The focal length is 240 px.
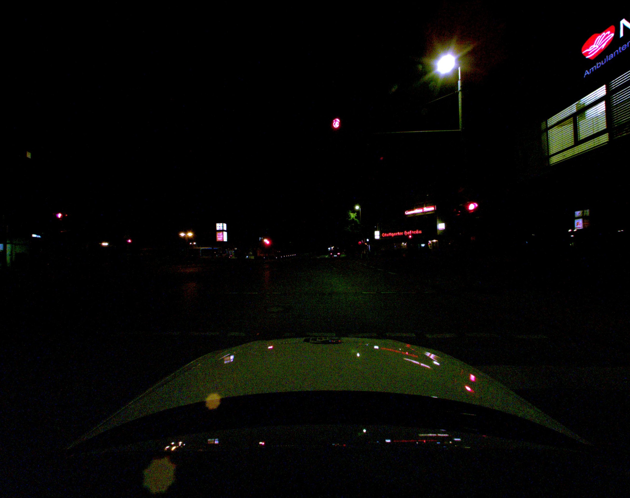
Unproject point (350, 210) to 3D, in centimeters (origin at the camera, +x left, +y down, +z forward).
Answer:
(-500, -581, 3794)

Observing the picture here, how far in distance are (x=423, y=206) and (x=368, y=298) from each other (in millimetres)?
31544

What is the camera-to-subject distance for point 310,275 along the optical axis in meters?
14.1

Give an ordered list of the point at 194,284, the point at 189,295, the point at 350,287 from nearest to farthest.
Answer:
the point at 189,295, the point at 350,287, the point at 194,284

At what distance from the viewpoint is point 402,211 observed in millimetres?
37287

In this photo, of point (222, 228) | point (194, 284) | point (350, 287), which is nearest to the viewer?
point (350, 287)

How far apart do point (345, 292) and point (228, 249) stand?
49582 mm

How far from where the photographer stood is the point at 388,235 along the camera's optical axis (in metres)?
39.0

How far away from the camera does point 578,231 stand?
43.9 feet

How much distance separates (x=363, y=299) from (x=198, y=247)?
1980 inches

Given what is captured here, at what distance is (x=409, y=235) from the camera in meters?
30.5

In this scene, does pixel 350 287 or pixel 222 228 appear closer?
pixel 350 287

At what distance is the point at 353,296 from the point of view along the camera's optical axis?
7.54 m

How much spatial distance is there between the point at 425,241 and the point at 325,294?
109 ft

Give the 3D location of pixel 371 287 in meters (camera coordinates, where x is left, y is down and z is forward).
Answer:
(-2.09, 1.58, 9.44)

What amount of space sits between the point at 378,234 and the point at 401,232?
5.19 metres

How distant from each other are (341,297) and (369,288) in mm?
2199

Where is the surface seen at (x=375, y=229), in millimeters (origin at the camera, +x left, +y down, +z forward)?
(-11183, -3593, 46848)

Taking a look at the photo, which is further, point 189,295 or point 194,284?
point 194,284

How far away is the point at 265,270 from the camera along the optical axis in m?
18.4

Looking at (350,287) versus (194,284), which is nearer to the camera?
(350,287)

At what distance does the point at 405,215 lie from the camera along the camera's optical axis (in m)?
36.7

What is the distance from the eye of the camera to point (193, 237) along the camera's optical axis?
1157 inches
